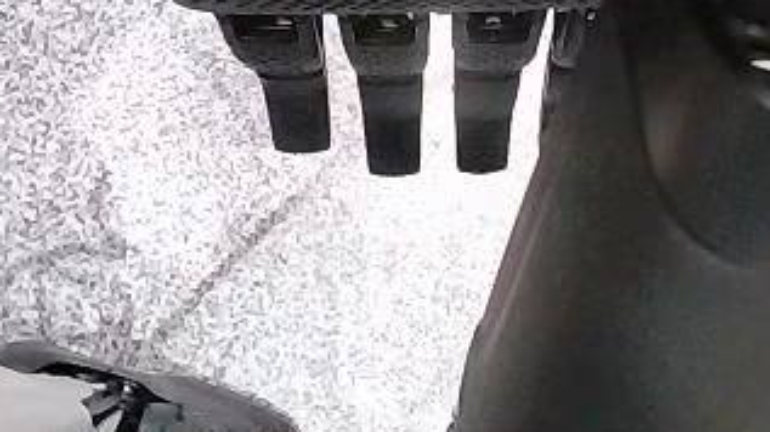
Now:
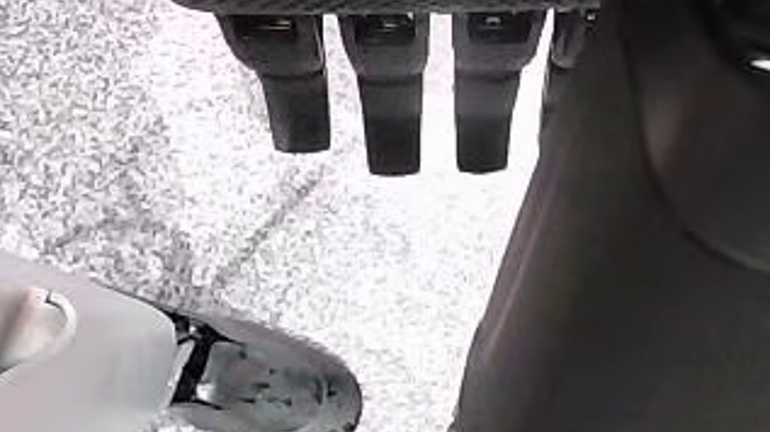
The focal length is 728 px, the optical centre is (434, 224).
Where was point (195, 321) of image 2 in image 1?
[130, 381]
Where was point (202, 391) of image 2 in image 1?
out of view
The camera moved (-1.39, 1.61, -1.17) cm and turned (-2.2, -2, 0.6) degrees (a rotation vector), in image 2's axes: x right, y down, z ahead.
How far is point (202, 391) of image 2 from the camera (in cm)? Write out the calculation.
In image 1: out of view, so can't triangulate
Estimated depth ≈ 41.9 cm
